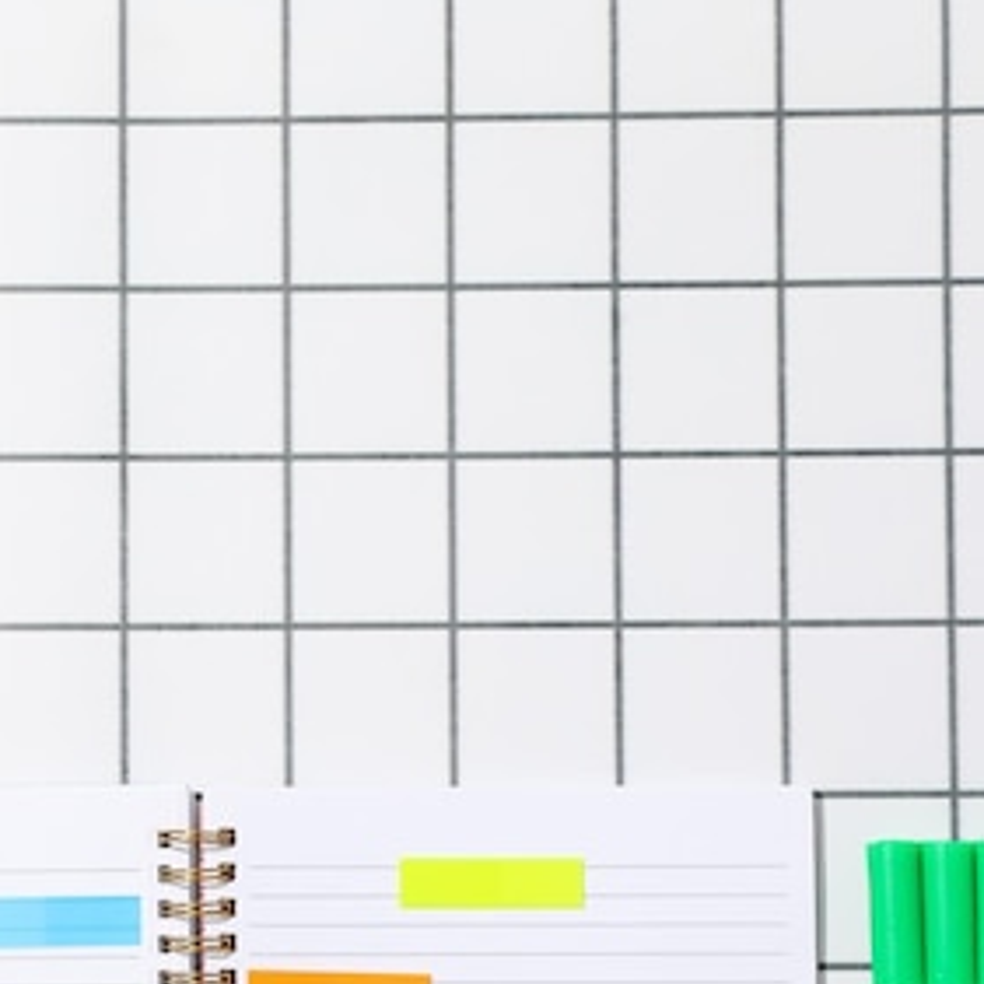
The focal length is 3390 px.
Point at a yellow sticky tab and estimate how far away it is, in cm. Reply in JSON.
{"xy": [492, 884], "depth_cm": 81.2}
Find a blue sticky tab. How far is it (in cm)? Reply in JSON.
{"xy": [47, 922], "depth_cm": 81.4}
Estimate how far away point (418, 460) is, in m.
0.820
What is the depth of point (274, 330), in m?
0.822
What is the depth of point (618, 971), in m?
0.811
